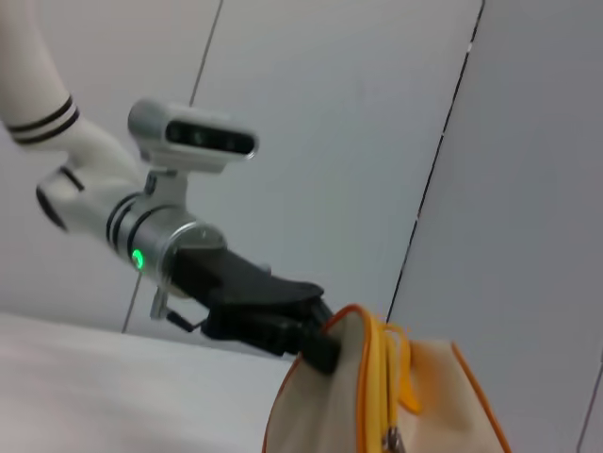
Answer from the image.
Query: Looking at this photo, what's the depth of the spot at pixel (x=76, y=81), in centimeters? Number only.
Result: 80.5
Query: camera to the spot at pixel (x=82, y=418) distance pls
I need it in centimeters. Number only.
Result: 62.0
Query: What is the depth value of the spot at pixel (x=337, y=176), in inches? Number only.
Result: 37.9
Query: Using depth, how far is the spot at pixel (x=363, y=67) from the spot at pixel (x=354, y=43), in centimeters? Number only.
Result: 4.0
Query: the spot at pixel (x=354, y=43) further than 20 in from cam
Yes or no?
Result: Yes
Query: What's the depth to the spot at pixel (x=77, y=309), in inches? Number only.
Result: 34.2
